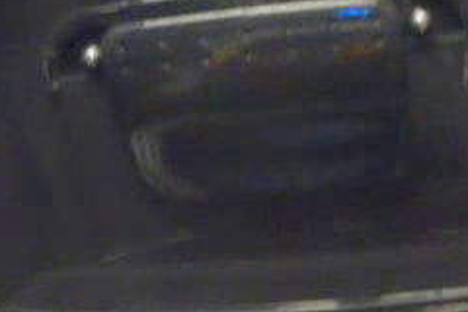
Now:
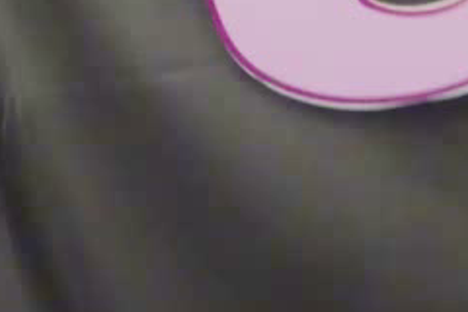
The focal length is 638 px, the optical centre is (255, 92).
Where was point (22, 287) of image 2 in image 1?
out of view
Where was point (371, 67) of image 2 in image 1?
out of view
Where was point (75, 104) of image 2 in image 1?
out of view
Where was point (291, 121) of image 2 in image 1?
out of view
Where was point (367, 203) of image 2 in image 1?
out of view
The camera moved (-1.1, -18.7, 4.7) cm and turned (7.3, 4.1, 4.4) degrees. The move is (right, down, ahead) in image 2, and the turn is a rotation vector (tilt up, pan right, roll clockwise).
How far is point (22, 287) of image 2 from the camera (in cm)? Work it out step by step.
Match in image 1: out of view, so can't triangulate
Estimated depth ≈ 41.0 cm
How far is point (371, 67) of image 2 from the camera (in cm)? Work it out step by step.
Match in image 1: out of view, so can't triangulate
Estimated depth ≈ 42.6 cm
